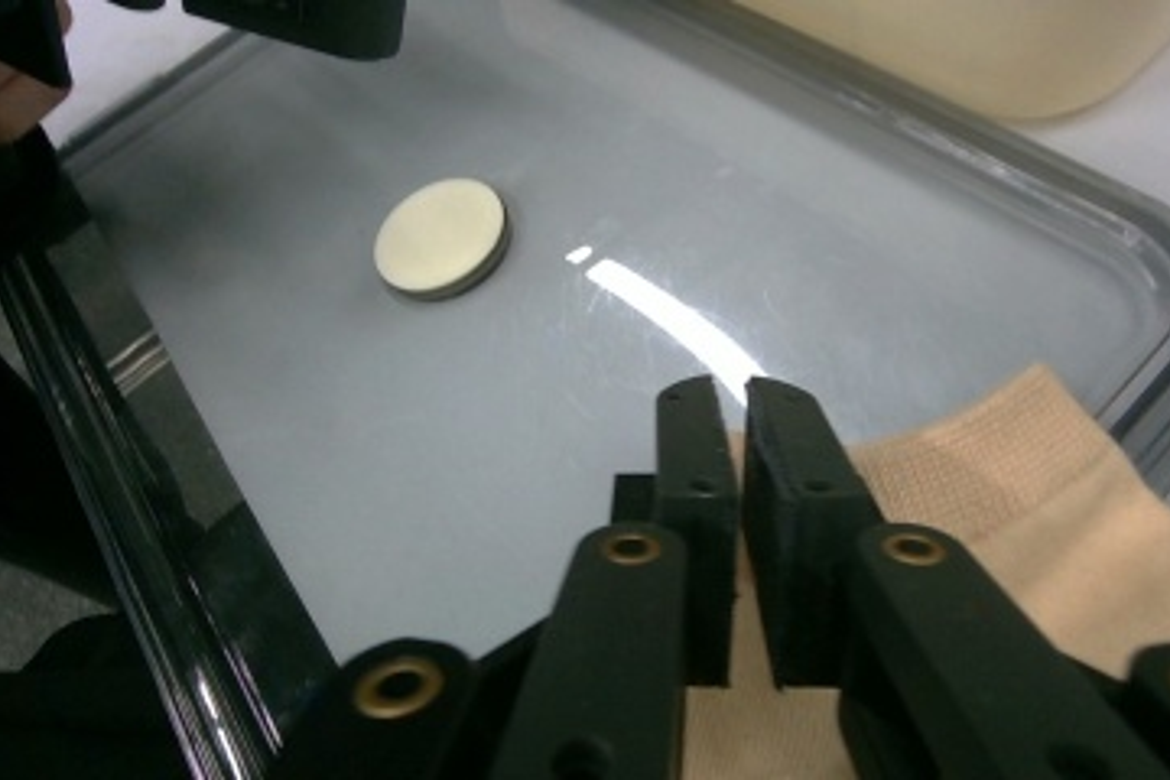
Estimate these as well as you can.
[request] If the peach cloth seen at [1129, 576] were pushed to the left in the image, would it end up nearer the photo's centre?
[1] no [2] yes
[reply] [2] yes
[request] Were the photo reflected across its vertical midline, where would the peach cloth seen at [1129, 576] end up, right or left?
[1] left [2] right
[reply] [1] left
